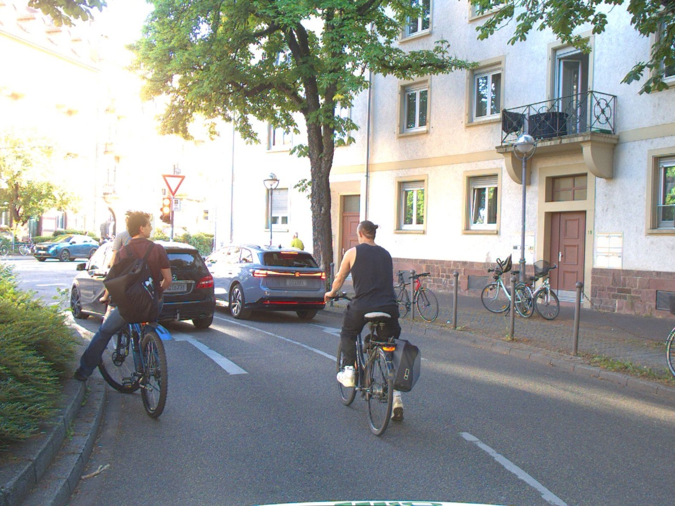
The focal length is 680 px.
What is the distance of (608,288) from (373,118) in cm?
1060

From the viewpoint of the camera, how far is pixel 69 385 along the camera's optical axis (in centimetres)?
598

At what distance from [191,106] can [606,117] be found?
1253cm

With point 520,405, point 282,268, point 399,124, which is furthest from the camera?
point 399,124

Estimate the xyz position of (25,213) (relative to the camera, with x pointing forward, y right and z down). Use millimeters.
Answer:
(48772, -22120, -2642)

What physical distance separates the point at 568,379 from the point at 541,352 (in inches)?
68.3

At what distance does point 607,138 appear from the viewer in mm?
15627

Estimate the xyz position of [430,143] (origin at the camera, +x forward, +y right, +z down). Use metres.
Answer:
(21.52, 2.95, -3.29)

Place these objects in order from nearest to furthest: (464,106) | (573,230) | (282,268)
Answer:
(282,268)
(573,230)
(464,106)

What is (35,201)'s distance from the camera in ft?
158

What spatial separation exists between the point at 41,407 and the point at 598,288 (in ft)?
46.5

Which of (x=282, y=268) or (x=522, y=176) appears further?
(x=522, y=176)

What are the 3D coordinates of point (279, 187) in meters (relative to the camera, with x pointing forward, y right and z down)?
(26.83, -2.27, -2.48)

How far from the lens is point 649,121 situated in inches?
592

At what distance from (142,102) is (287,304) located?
8.47 m

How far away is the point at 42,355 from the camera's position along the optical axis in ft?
18.4

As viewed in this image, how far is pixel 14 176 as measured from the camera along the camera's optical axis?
1874 inches

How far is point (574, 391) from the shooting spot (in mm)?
7714

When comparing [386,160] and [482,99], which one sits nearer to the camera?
[482,99]

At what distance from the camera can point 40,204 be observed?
4794 centimetres

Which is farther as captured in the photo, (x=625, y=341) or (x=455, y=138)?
(x=455, y=138)

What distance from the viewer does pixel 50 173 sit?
49.2 meters

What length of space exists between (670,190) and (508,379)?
8836mm
